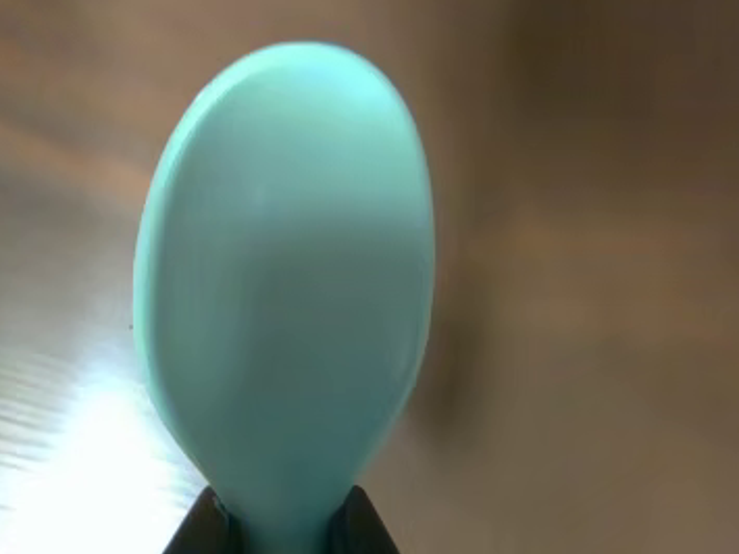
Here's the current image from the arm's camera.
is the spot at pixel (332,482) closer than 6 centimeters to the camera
no
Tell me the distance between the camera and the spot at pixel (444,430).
Roughly 23.9 centimeters.
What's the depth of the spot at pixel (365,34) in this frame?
Somewhere near 22.0 centimeters.
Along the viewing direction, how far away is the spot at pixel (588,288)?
That's 23.8 centimeters.
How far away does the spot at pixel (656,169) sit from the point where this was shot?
Around 23.5 centimeters.
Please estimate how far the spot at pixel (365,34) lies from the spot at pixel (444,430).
I get 13.5 centimeters.
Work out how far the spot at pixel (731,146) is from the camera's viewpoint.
The camera is 23.7 centimeters from the spot at pixel (731,146).
